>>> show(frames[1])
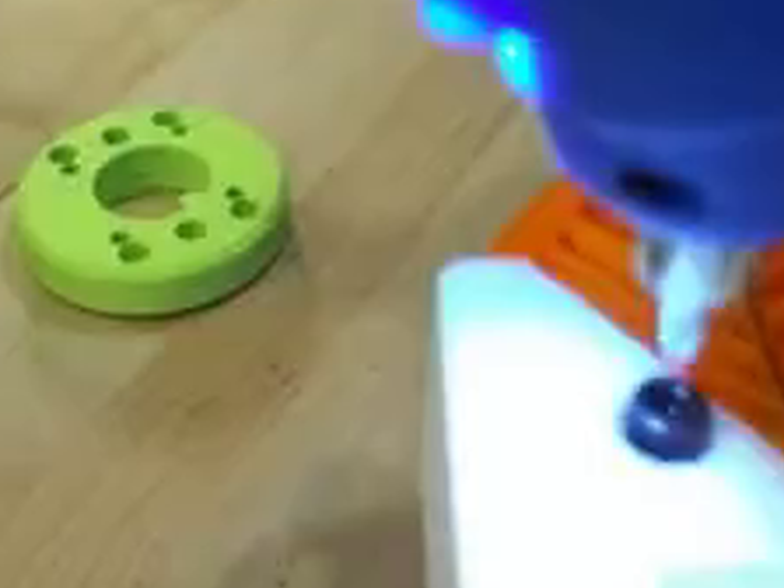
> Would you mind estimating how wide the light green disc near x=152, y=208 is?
approximately 3.5 inches
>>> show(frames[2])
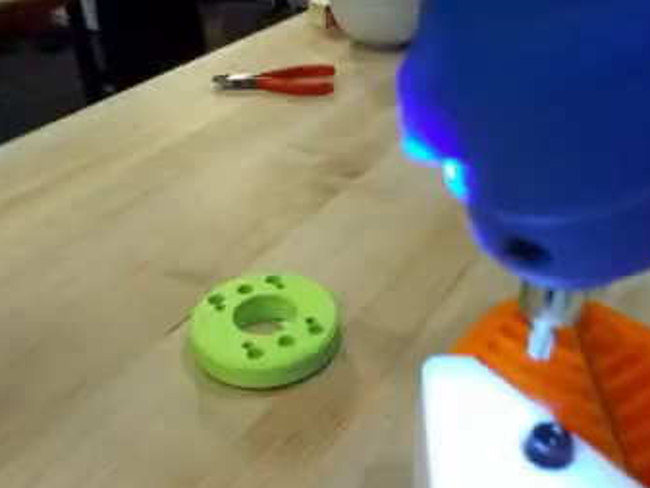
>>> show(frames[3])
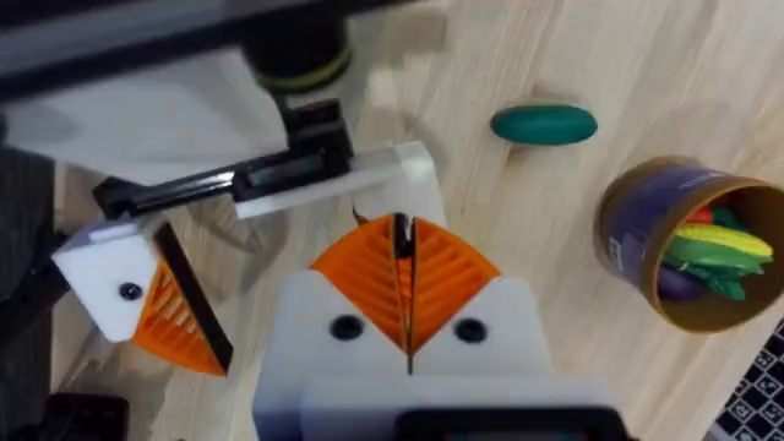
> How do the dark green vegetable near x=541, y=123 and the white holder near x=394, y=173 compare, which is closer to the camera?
the white holder
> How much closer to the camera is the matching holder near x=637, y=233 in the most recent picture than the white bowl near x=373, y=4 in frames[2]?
17.1 inches
